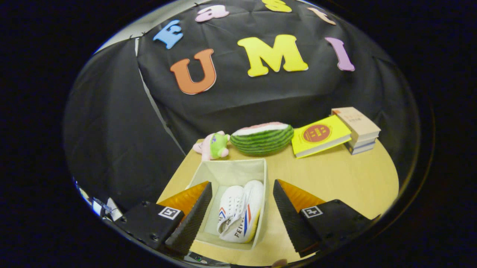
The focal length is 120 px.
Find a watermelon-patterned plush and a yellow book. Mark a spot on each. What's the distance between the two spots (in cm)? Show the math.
Watermelon-patterned plush: at (259, 140), depth ≈ 49.0 cm
Yellow book: at (327, 133), depth ≈ 43.4 cm
Difference in the image plane ≈ 30.8 cm
Depth difference = 49.0 - 43.4 = 5.6 cm
Distance = √(difference in the image plane² + depth difference²) = √(30.8² + 5.6²) = 31.3 cm
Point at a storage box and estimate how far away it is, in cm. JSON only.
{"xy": [227, 173], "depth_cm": 35.0}
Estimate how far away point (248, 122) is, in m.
0.76
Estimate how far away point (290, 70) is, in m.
0.54
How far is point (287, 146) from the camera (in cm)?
56.2
